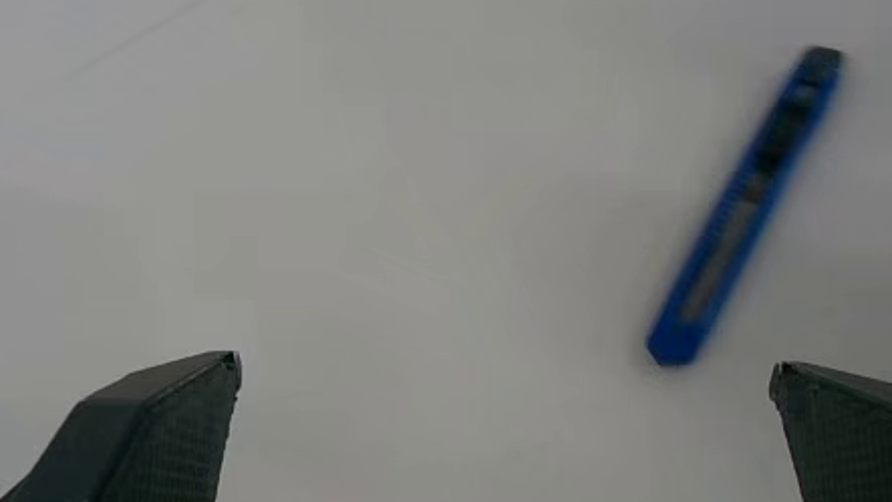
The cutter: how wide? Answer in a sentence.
The estimated width of the cutter is 1.5 centimetres.
